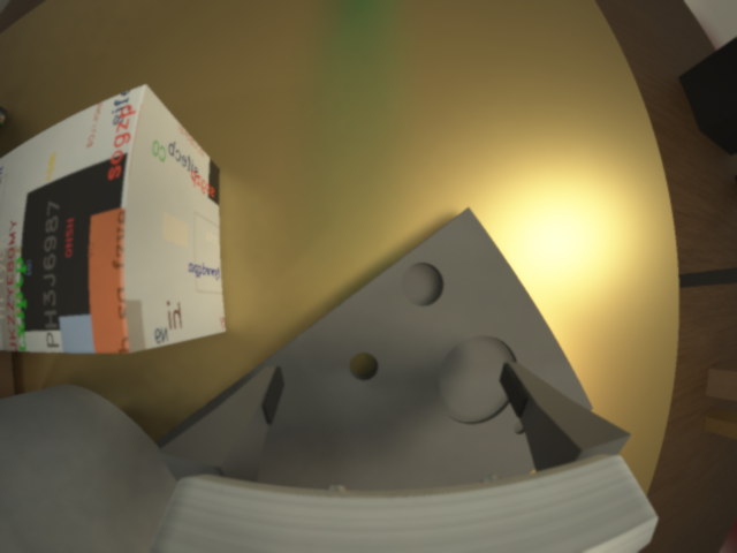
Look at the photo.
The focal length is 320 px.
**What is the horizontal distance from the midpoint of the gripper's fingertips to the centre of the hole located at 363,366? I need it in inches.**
Roughly 0.4 in.

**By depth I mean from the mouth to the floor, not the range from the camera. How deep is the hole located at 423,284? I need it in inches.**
Roughly 0.2 in.

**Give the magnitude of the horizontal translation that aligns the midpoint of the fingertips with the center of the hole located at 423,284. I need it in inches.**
Roughly 1.6 in.

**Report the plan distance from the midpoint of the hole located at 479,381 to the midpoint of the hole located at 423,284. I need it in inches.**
Roughly 2.2 in.

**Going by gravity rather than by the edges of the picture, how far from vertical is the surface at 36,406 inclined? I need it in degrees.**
Roughly 0°.

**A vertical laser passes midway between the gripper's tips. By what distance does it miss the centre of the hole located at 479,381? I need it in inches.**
Roughly 1.9 in.

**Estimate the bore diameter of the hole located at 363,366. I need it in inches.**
Roughly 0.5 in.

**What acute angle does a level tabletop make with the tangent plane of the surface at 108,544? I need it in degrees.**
Roughly 90°.

